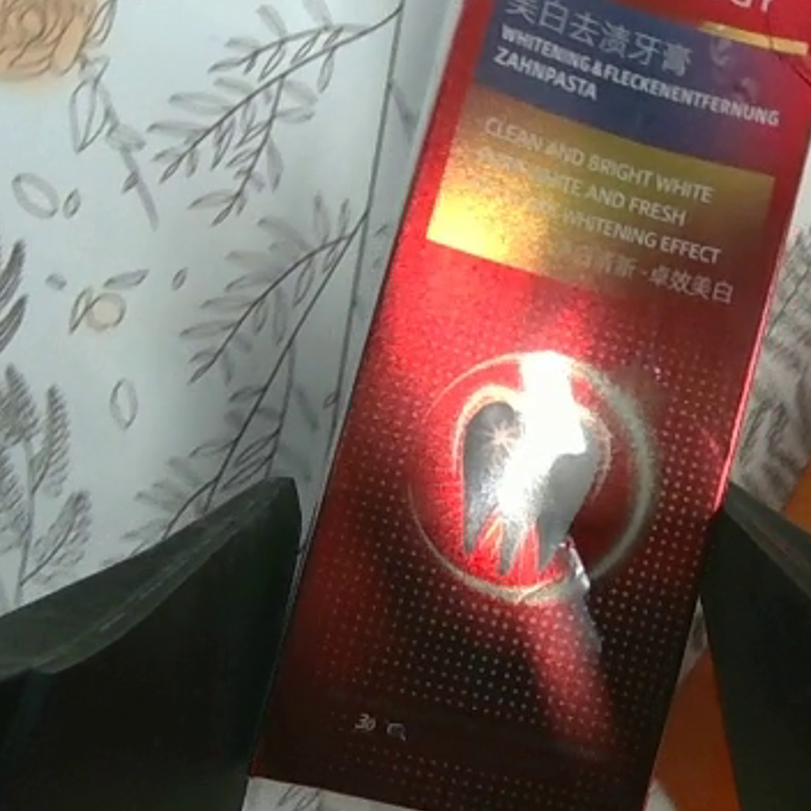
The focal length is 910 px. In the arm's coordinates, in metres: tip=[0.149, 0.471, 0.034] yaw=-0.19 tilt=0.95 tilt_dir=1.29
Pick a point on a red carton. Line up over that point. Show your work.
Red carton: pixel (496, 597)
Where the gripper would land: (492, 499)
Offset right in the image: about -0.003 m
Offset up in the image: about -0.013 m
Image right, in the arm's axes = (cos(yaw), sin(yaw)) = (cos(-0.19), sin(-0.19)) = (0.982, -0.189)
Image up, in the arm's axes = (-sin(yaw), cos(yaw)) = (0.189, 0.982)
Move = offset right * image right + offset up * image up = -0.003 * (0.982, -0.189) + (-0.013) * (0.189, 0.982) = (-0.005, -0.012) m
Goal = tip + move = (0.149, 0.471) + (-0.005, -0.012) = (0.144, 0.459) m
Distance to move = sqrt((-0.005)^2 + (-0.012)^2) = 0.013 m
Lined up already (within 0.02 m)? 0.013 < 0.02, so yes
